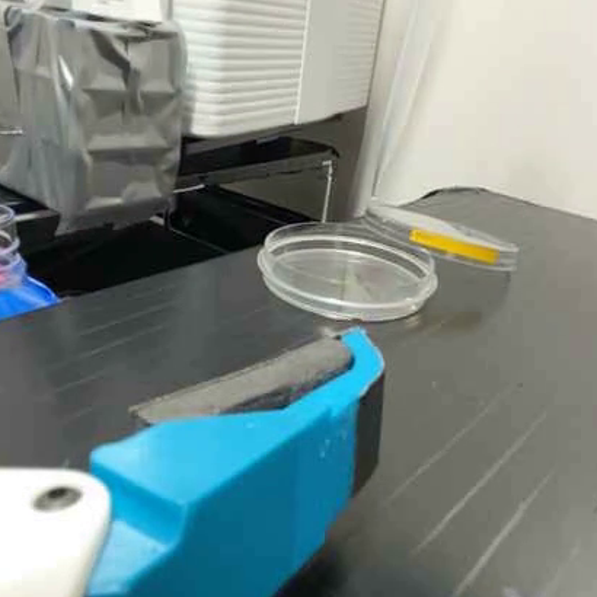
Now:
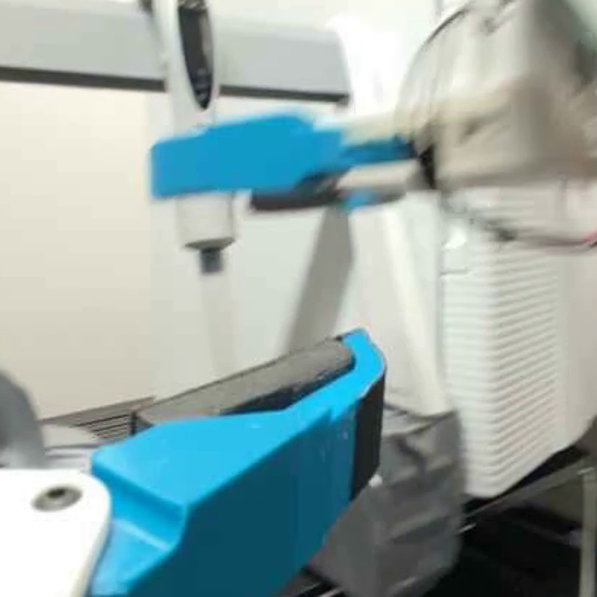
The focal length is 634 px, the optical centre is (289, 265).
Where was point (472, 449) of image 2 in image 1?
[198, 87]
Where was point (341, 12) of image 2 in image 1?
out of view
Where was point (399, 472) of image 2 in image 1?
[102, 80]
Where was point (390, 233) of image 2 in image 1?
out of view
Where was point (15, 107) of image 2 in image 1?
out of view
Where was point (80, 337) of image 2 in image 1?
out of view
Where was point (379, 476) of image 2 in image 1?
[76, 76]
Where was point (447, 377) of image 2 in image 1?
[179, 6]
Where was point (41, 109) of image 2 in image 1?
out of view
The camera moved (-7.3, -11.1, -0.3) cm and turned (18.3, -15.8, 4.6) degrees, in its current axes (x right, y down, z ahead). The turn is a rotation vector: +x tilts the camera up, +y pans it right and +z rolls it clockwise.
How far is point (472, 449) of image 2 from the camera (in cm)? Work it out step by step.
In image 1: (198, 87)
Lens distortion: small
Without the rotation = (198, 87) rotated by (-18.3, 15.8, -4.6) degrees = (370, 296)
Disparity in y = 296 - 449 = -153 px
Pixels from centre = 296 - 265 = 31 px
Depth = (focal length · move down - pixels from centre · move ahead) / disparity = (634 · (-11.1) - 31 · (-0.3)) / (-153) = (-7037.4 - (-9.3)) / (-153) = -7028.1 / (-153) = 45.9 cm
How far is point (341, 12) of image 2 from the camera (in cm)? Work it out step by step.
In image 1: out of view, so can't triangulate
Depth by eye ≈ 49.9 cm
